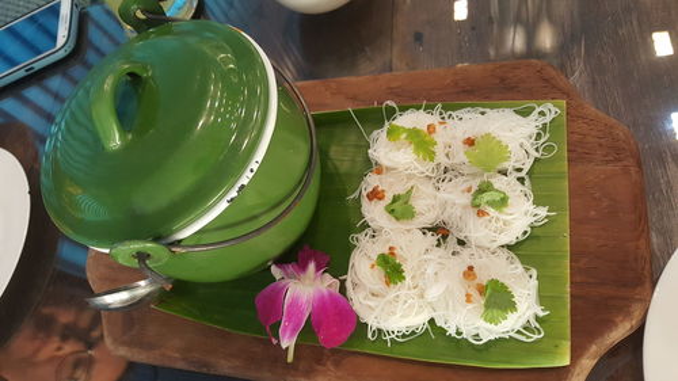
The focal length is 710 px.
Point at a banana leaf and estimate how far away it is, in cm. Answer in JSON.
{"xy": [347, 218], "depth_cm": 46.9}
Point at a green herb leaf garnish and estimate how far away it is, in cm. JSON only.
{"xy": [496, 303], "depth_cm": 40.1}
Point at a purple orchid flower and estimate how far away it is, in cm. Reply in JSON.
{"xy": [305, 301], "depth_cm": 43.2}
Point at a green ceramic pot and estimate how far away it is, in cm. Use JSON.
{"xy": [183, 155], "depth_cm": 35.4}
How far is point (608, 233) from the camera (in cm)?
42.3
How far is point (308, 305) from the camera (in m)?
0.43
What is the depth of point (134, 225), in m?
0.36
